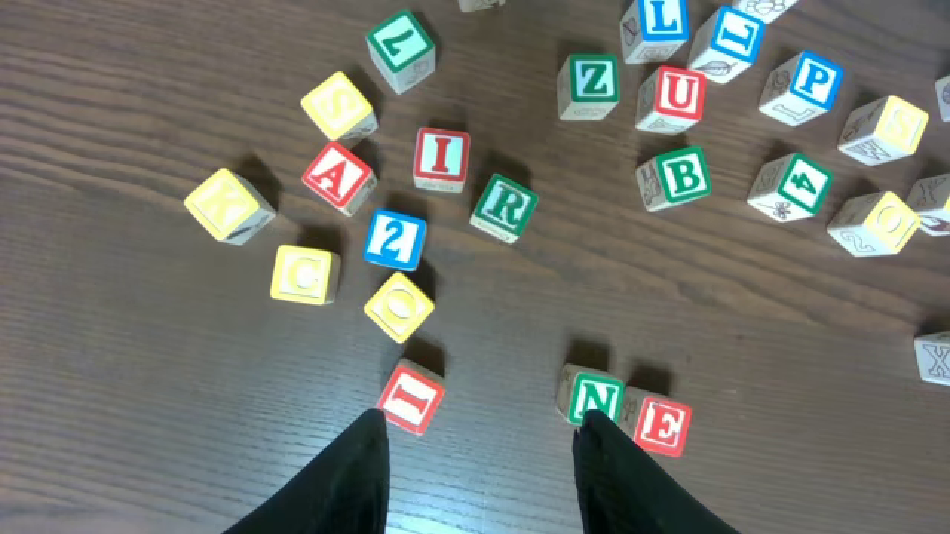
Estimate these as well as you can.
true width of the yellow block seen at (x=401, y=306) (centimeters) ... 3.0
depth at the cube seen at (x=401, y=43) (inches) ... 10.9
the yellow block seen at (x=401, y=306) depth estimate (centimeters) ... 27.0
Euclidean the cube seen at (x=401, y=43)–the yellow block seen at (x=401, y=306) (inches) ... 5.9
